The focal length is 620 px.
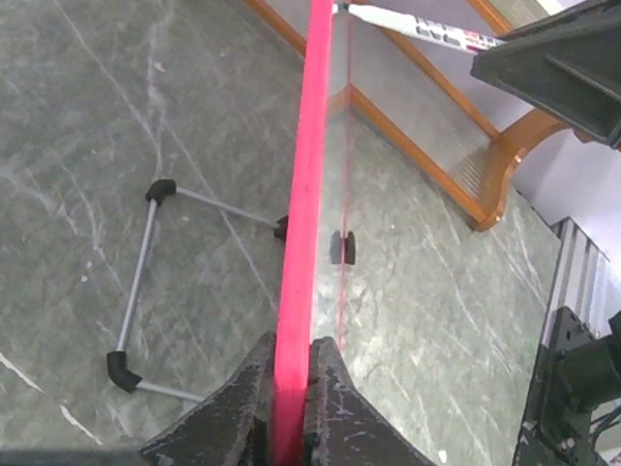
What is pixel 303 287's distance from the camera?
0.396 ft

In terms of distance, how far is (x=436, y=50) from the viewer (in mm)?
750

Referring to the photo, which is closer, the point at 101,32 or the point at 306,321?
the point at 306,321

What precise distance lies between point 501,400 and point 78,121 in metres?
0.432

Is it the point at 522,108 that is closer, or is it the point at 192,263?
the point at 192,263

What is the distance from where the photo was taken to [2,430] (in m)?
0.307

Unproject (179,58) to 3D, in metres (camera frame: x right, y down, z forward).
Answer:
(-0.107, -0.142, 0.518)

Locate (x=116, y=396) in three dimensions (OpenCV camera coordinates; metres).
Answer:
(-0.111, 0.094, 0.350)

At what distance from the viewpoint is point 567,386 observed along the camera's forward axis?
0.617 meters

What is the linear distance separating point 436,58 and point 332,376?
70.3cm

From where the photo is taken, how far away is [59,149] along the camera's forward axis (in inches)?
15.99

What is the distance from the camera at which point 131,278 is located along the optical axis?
1.286 ft

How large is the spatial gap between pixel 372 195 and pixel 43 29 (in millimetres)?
307

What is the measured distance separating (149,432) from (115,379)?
0.120 ft

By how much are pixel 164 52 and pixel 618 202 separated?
0.618 metres

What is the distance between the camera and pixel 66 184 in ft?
1.304

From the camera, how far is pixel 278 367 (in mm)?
110

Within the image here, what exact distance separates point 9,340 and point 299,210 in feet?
0.857

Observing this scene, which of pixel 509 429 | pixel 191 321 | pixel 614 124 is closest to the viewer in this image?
pixel 614 124

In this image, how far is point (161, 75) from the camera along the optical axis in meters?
0.496

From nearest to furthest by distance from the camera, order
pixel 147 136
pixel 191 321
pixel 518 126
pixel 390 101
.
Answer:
pixel 191 321 → pixel 147 136 → pixel 390 101 → pixel 518 126

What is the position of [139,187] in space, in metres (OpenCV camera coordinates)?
(-0.117, -0.031, 0.431)

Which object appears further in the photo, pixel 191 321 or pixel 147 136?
pixel 147 136
